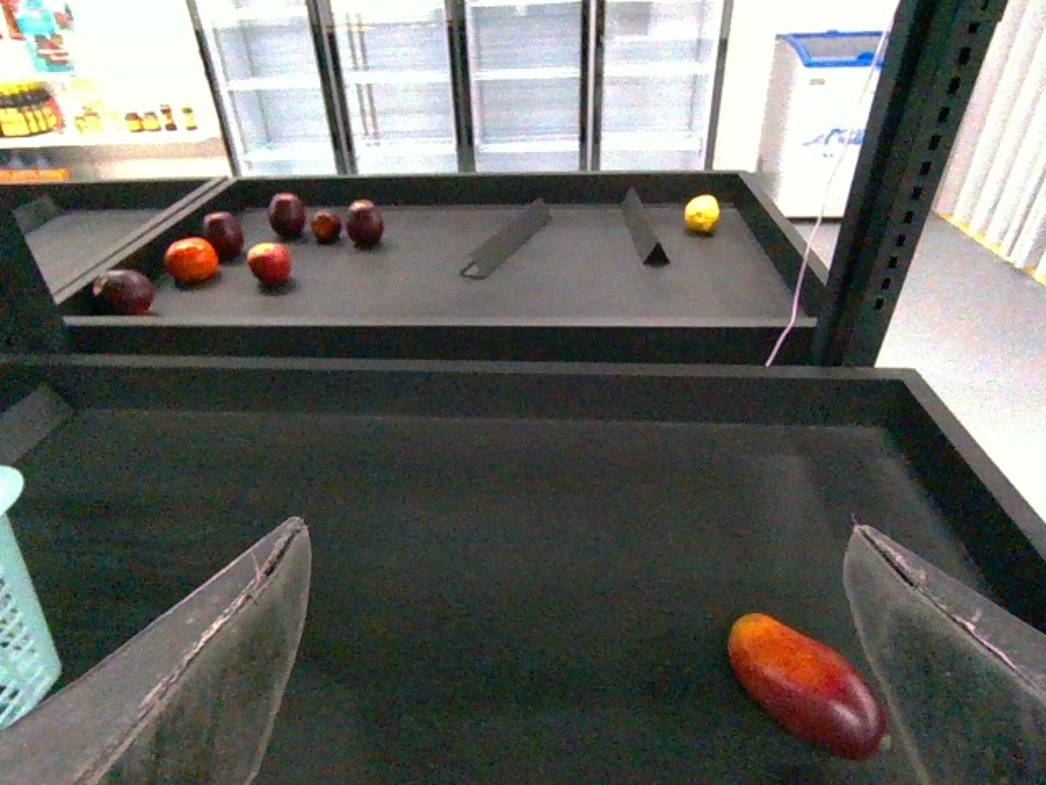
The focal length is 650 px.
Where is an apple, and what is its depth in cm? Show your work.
Position in the image: (268, 260)
Opposite edges: (247, 264), (290, 264)
Size in the image = 290 - 247 = 43 px
True size ~ 7.5 cm
Depth = focal length * true size / size in the image = 650 * 7.5 / 43 = 113.4 cm
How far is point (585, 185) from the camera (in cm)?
145.2
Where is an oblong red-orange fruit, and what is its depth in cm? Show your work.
Position in the image: (804, 681)
Opposite edges: (784, 727), (826, 646)
Size in the image = sqrt((826 - 784)**2 + (727 - 646)**2) = 91 px
True size ~ 6.7 cm
Depth = focal length * true size / size in the image = 650 * 6.7 / 91 = 47.9 cm
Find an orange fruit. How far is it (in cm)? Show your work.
Position in the image: (192, 257)
Opposite edges: (192, 237), (192, 287)
Size in the image = 287 - 237 = 50 px
True size ~ 9.1 cm
Depth = focal length * true size / size in the image = 650 * 9.1 / 50 = 118.3 cm
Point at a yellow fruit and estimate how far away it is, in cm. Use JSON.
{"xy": [703, 211], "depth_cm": 127.6}
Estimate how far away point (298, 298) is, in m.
1.116
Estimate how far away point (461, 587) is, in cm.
60.5
